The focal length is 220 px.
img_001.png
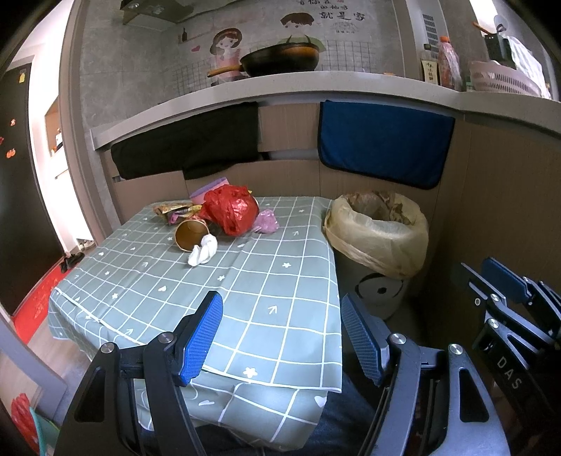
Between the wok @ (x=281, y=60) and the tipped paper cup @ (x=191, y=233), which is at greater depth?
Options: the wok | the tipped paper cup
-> the wok
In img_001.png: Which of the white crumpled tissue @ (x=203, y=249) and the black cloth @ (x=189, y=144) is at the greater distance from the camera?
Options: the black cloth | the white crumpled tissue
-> the black cloth
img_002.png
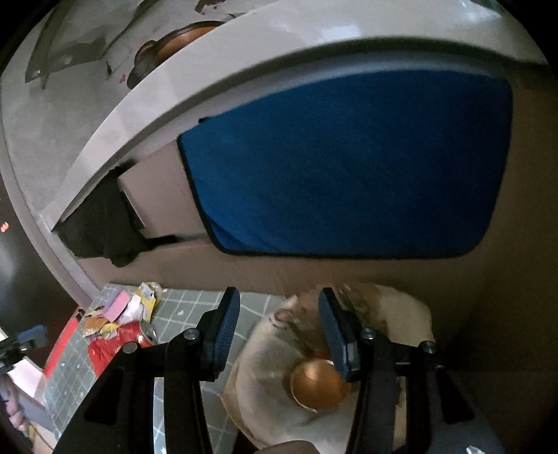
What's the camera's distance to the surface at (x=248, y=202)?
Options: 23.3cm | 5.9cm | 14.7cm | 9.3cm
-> 23.3cm
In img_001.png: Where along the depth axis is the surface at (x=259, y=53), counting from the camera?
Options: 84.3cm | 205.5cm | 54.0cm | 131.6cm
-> 54.0cm
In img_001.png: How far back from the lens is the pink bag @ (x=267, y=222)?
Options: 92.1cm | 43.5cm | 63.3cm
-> 43.5cm
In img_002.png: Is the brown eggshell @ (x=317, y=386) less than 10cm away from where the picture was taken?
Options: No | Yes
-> No
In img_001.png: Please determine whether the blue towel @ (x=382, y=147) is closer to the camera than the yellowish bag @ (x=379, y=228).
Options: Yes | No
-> No
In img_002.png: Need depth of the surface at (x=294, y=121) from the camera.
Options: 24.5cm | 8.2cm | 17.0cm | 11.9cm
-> 17.0cm
